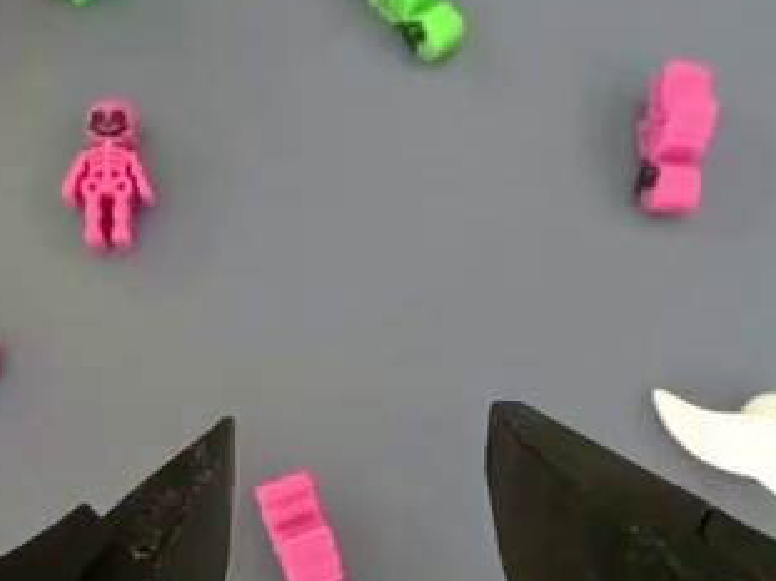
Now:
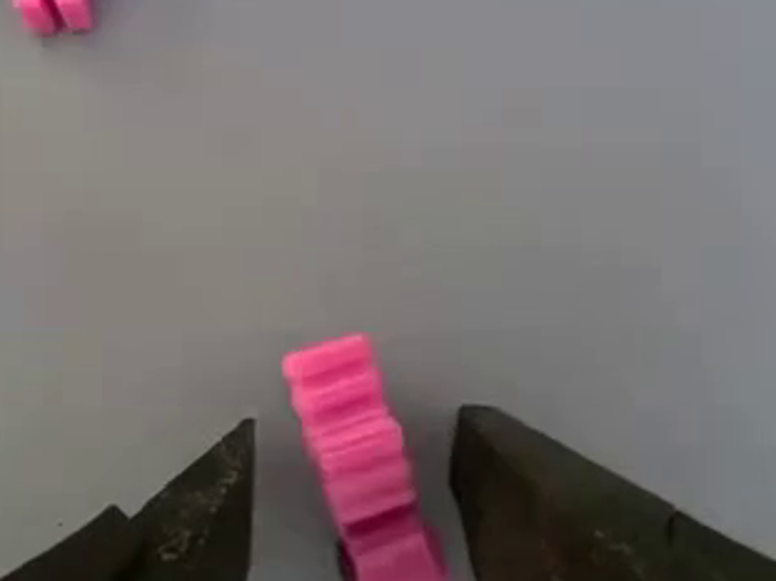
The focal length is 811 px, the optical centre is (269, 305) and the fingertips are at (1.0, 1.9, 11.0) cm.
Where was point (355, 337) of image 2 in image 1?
[301, 474]
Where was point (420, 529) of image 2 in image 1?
out of view
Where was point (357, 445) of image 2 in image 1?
[305, 544]
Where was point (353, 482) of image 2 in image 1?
[303, 569]
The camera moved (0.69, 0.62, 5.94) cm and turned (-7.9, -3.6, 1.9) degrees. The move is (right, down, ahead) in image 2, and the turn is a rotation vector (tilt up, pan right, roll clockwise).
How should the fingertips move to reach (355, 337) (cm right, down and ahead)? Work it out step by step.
In image 1: (301, 474)
Lens distortion: small, but there's too little parallax to triangulate reliably
Estimated depth ≈ 10.3 cm
Right of the camera = (x - centre x) · depth / focal length = (355 - 269) · 10.3 / 811 = 1.1 cm
Down from the camera = (y - centre y) · depth / focal length = (337 - 305) · 10.3 / 811 = 0.4 cm
Offset = (right, down, depth) - fingertips = (1.1, 0.4, 10.3) - (1.0, 1.9, 11.0) = (0.1, -1.5, -0.7) cm
Is that point where the fingertips would close? maybe
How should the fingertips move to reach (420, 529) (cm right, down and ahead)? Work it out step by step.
In image 1: out of view, so can't triangulate
Estimated depth ≈ 9.7 cm
Right of the camera = (x - centre x) · depth / focal length = (420 - 269) · 9.7 / 811 = 1.8 cm
Down from the camera = (y - centre y) · depth / focal length = (529 - 305) · 9.7 / 811 = 2.7 cm
Offset = (right, down, depth) - fingertips = (1.8, 2.7, 9.7) - (1.0, 1.9, 11.0) = (0.8, 0.8, -1.3) cm
Is that point where the fingertips would close? yes
